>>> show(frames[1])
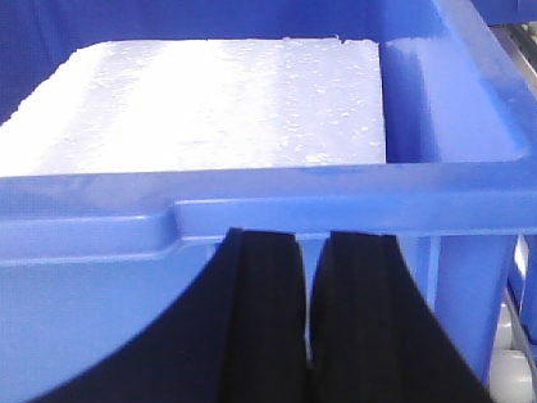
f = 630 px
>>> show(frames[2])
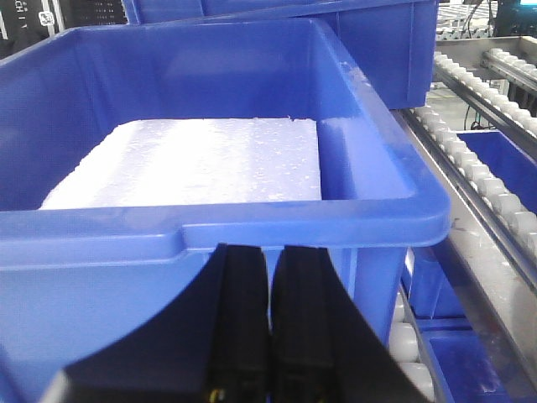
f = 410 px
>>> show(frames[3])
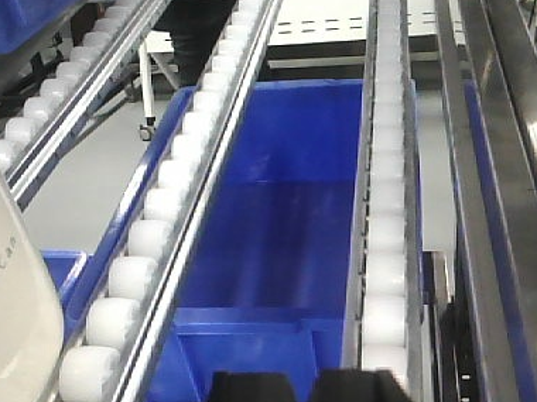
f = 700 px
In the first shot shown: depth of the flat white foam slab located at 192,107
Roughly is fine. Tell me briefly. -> It's about 0.41m away.
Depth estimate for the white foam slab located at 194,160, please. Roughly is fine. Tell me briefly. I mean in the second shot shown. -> Close to 0.42m.
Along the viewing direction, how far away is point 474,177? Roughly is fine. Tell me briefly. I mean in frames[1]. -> It's about 0.17m away.
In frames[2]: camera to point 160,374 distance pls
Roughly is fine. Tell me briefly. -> Maybe 0.06m.
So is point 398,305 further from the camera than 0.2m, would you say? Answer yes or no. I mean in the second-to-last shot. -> yes
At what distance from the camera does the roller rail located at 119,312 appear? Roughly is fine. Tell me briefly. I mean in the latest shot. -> Somewhere near 0.38m.
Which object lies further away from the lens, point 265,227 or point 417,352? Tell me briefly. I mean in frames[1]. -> Point 265,227, I'd say.
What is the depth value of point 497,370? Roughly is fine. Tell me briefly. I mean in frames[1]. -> Estimated at 0.34m.
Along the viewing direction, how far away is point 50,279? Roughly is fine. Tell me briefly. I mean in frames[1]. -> Maybe 0.20m.
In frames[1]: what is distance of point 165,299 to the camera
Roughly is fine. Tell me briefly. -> 0.20m from the camera.
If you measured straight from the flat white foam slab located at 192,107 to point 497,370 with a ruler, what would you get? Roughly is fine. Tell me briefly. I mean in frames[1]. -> roughly 0.24m
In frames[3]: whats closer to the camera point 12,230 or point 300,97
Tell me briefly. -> I'd say point 12,230.
